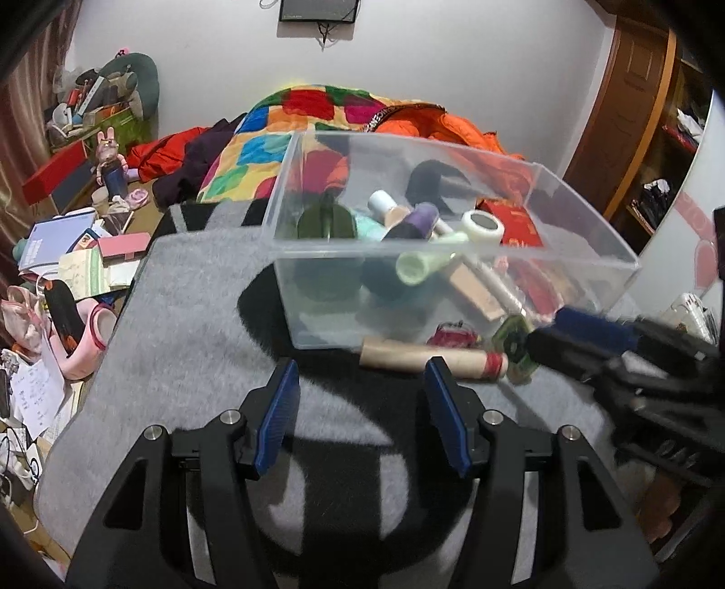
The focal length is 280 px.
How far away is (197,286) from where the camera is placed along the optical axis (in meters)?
0.165

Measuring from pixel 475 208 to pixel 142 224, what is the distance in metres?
0.830

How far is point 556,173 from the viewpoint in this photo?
6.195 feet

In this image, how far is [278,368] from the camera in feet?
0.348

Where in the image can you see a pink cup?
(93, 335)

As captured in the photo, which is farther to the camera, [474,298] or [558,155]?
[558,155]

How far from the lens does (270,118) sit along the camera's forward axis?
0.600 meters

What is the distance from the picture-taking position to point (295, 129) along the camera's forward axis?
600 millimetres

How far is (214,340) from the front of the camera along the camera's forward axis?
0.140m

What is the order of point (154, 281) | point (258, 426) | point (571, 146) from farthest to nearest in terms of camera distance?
1. point (571, 146)
2. point (154, 281)
3. point (258, 426)

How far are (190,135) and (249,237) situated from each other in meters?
1.005

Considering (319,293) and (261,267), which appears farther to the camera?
(261,267)

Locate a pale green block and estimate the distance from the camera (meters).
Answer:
(514, 342), 0.146 meters

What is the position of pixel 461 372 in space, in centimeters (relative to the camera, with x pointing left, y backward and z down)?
(-5.2, -13.7, 4.2)

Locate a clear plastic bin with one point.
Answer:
[458, 261]

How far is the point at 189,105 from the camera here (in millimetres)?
1158

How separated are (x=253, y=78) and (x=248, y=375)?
173.6cm

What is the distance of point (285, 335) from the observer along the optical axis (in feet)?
0.490

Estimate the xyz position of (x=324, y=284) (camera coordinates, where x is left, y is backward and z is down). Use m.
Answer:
(0.016, -0.113, -0.003)

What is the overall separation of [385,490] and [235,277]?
0.157m
